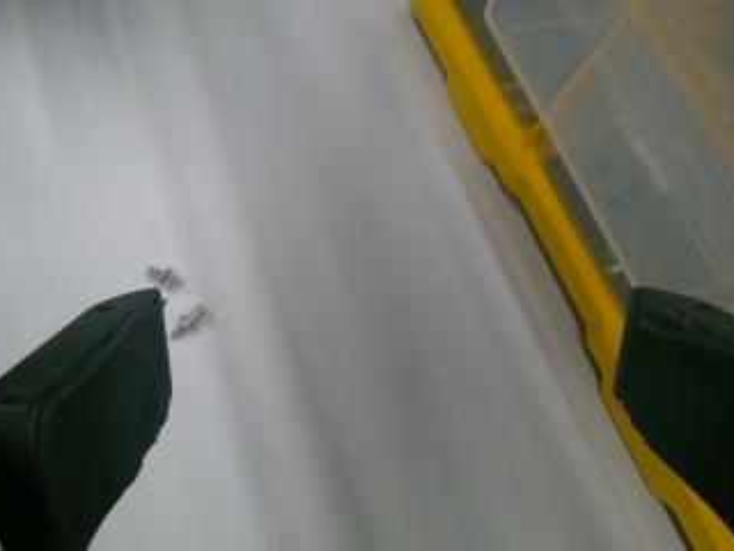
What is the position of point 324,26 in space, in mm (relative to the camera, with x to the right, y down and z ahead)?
(-27, -157, 312)

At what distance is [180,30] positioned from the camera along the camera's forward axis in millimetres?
287

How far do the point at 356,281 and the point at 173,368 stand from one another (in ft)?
0.312

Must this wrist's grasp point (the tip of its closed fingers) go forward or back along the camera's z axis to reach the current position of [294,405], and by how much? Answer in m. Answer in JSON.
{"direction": "forward", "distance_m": 0.108}

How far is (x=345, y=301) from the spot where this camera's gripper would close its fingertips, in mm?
133

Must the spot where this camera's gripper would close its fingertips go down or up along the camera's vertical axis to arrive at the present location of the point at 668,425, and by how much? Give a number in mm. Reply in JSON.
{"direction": "down", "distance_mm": 18}

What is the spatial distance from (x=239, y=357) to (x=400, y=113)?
0.559 feet

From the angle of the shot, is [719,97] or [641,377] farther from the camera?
[719,97]

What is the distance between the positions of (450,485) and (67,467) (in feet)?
0.627

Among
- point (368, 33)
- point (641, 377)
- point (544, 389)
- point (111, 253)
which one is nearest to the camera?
point (641, 377)

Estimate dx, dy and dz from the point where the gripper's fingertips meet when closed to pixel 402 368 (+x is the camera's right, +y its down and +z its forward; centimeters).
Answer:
(1.3, 3.8, 12.5)

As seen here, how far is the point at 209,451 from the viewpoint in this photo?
20.6 cm

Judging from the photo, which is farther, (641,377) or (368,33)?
(368,33)

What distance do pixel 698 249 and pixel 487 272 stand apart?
9.5 centimetres

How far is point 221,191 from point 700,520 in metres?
0.264

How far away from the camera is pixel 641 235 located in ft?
0.732

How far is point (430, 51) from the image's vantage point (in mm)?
321

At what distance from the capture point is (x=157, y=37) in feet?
0.925

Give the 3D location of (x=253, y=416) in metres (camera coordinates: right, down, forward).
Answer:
(-0.050, 0.061, 0.215)

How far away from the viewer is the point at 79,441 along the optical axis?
0.205 feet

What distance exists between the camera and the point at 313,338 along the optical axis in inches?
9.21

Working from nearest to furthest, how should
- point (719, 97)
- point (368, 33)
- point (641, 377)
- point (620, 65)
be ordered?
point (641, 377) → point (719, 97) → point (620, 65) → point (368, 33)

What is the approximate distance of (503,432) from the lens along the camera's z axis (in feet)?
0.775

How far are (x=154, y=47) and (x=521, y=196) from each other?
0.733ft

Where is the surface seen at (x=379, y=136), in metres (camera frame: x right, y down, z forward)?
(0.007, -0.080, 0.288)

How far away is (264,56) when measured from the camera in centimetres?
29.3
